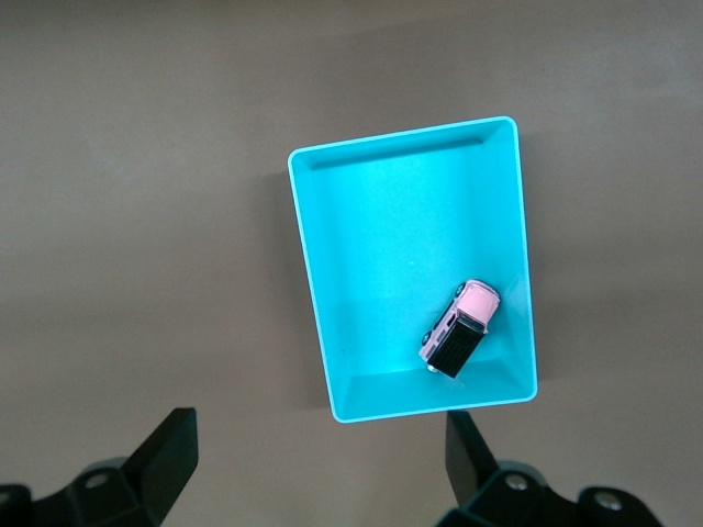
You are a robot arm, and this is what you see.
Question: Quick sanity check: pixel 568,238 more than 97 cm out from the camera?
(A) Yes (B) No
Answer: (B)

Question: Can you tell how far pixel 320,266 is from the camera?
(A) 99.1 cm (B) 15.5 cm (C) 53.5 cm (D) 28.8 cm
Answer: (C)

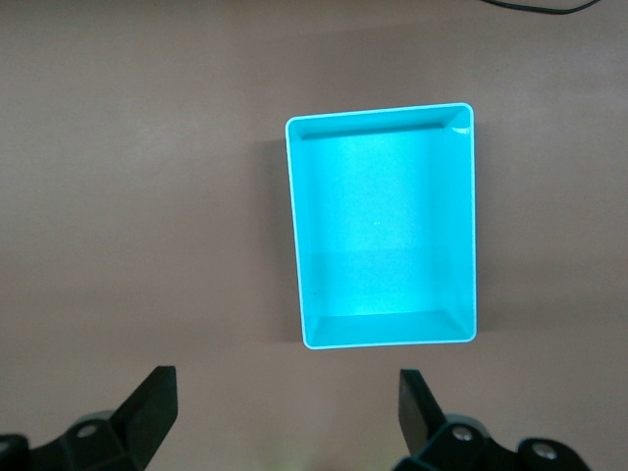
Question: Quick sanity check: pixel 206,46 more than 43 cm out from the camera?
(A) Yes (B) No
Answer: (A)

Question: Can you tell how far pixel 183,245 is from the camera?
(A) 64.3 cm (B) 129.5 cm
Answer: (A)

